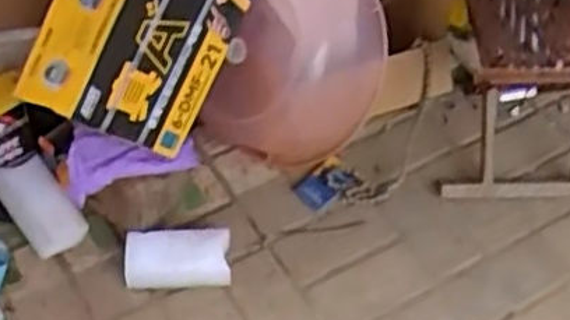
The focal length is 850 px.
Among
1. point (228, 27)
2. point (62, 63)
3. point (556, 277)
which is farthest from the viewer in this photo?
point (556, 277)

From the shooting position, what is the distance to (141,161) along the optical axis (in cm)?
124.1

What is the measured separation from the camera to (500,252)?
1374 mm

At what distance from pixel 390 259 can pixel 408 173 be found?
0.537ft

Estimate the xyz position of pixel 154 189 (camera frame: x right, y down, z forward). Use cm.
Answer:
(-19.9, 4.5, 129.3)

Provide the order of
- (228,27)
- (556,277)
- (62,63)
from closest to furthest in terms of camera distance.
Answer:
(62,63) → (228,27) → (556,277)

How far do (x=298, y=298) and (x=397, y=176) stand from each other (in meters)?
0.282

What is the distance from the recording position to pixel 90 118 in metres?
1.140

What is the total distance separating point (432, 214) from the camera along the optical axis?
4.585 feet

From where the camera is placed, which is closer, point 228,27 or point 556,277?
point 228,27

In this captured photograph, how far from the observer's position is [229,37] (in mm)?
1248

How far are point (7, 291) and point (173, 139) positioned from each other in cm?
34.5

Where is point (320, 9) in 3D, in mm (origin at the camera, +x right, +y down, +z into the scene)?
(54, -229, 1281)

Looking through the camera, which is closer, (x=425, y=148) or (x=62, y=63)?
(x=62, y=63)

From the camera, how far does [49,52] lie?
104.1 centimetres

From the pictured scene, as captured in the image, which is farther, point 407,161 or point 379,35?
point 407,161

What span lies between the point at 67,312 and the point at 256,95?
0.437m

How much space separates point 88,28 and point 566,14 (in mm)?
736

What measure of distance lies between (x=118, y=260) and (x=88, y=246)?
51 mm

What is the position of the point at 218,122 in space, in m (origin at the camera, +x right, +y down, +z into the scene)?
(-0.108, -0.061, 1.372)

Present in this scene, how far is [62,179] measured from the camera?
1.264m

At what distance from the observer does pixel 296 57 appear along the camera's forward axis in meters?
1.287

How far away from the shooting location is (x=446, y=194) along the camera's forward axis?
4.627 feet
